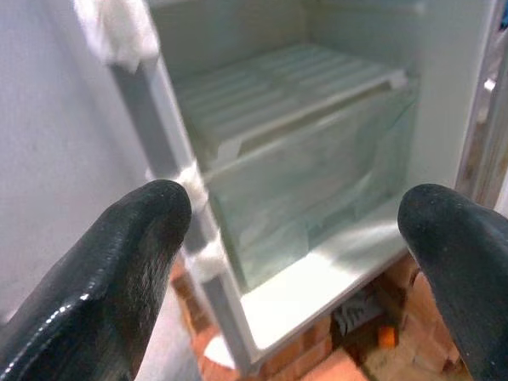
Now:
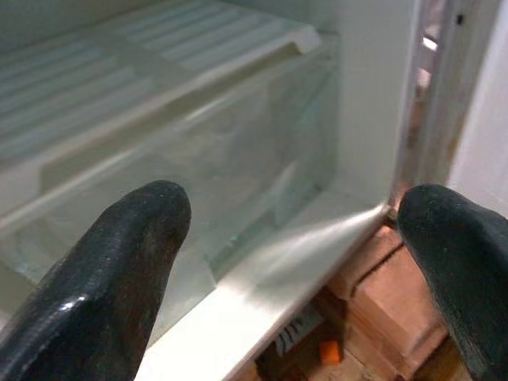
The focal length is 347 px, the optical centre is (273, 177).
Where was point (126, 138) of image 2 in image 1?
[283, 132]
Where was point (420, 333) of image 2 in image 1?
hidden
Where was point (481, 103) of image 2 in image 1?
out of view
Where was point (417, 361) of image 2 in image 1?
hidden
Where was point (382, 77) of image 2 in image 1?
[450, 110]
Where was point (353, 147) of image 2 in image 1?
[422, 163]
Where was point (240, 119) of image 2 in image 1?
[346, 130]
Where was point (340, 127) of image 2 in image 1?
[413, 147]
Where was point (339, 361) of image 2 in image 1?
[394, 345]
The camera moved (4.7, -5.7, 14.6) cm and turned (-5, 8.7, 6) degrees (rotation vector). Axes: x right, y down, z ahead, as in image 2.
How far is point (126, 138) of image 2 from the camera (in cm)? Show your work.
In image 1: (283, 132)
Lens distortion: small
With the camera's turn undone = (283, 132) rotated by (5, -8.7, -6) degrees = (223, 102)
Shift in x = 223 - 126 = 97 px
Pixels from centre = 223 - 273 = -50 px
Depth = (focal length * move right - pixels from centre * move ahead) / shift = (347 * 4.7 - (-50) * 14.6) / 97 = (1630.9 - (-730)) / 97 = 2360.9 / 97 = 24.3 cm
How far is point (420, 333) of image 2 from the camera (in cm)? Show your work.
In image 1: hidden, so can't triangulate
Estimated depth ~ 40.3 cm
